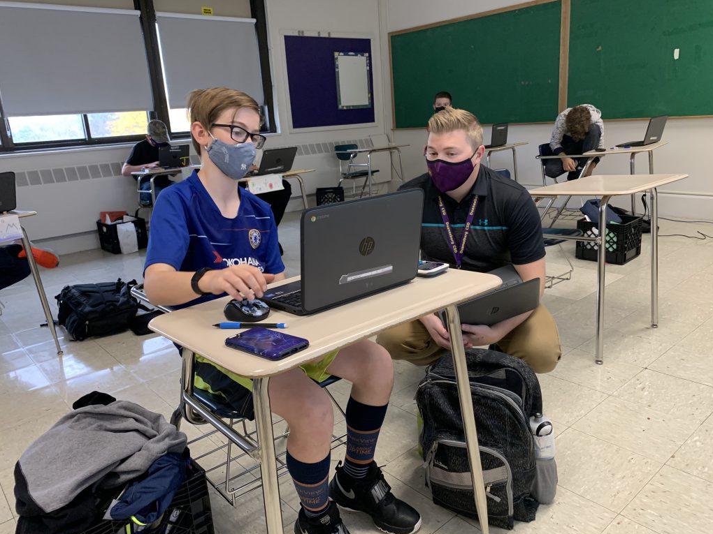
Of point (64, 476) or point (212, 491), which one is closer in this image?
point (64, 476)

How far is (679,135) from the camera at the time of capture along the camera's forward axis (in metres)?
5.06

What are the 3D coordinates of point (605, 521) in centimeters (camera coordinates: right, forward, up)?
(66, 142, -67)

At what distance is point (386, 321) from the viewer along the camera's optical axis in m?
0.97

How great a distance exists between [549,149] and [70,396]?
14.7 ft

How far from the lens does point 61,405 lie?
2269mm

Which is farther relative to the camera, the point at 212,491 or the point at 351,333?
the point at 212,491

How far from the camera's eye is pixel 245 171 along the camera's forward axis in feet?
4.57

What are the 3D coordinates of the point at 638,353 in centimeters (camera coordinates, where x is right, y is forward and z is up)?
(125, 237, -38)

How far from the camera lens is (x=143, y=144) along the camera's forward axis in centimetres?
528

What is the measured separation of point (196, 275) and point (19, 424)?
5.14 ft

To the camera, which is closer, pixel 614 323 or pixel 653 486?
pixel 653 486

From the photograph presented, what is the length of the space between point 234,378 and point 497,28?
607 centimetres

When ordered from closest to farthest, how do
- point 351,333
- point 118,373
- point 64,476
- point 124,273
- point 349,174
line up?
1. point 351,333
2. point 64,476
3. point 118,373
4. point 124,273
5. point 349,174

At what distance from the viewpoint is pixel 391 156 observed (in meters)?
7.73

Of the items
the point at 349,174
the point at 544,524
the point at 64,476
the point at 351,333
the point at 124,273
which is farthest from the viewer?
the point at 349,174

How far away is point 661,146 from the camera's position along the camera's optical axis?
508 cm

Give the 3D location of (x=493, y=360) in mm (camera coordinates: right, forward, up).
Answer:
(397, 1550, -272)

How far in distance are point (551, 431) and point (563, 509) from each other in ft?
0.72

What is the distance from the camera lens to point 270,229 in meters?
1.50

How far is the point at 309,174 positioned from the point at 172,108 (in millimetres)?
1864

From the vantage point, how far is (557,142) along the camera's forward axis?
506 centimetres

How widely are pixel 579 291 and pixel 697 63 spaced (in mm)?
3015
